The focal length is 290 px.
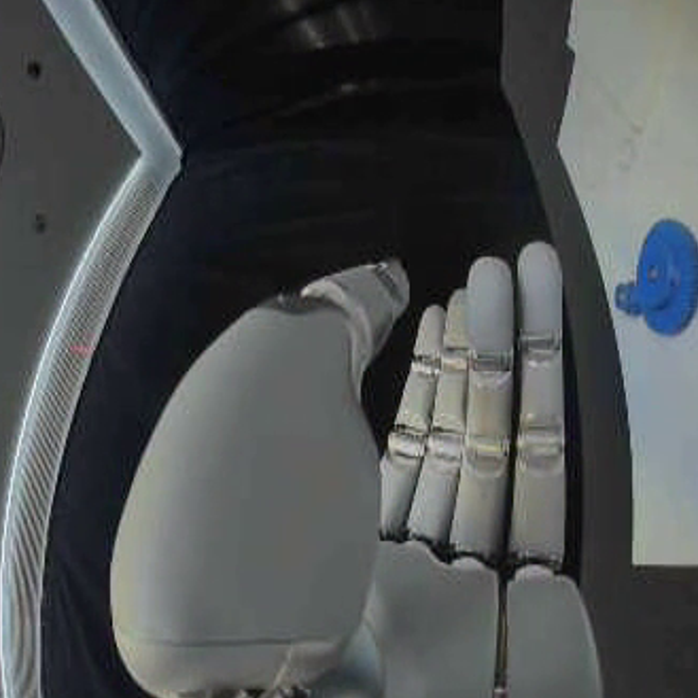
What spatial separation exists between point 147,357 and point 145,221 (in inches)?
27.17

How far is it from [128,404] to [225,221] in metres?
0.629

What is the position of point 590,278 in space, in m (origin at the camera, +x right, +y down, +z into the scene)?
(0.272, -0.068, 0.257)

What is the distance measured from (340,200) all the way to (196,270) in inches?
21.08

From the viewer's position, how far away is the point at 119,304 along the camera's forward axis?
1051mm

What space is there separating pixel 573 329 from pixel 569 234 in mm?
101

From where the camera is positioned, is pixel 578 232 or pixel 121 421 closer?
pixel 578 232

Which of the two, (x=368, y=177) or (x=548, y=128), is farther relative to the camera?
(x=368, y=177)

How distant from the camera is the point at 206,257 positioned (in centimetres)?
92.3

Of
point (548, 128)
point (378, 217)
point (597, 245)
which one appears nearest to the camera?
point (597, 245)

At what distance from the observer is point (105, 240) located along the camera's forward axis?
1036 millimetres

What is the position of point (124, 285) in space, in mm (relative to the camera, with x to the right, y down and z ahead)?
(-1035, -252, 1090)

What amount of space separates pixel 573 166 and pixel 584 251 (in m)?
0.081

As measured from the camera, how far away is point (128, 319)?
38.85 inches

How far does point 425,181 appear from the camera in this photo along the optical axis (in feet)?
2.434

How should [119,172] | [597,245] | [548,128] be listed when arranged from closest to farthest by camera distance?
[597,245], [548,128], [119,172]

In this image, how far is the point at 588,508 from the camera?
8.90 inches

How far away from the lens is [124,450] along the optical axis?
774mm

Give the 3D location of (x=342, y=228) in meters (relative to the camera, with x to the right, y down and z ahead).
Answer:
(-0.017, -0.265, 0.767)

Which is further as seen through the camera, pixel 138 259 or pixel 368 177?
pixel 138 259

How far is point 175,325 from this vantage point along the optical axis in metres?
0.866

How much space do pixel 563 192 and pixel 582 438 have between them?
25.8 cm

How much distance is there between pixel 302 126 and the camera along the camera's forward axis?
1.003m
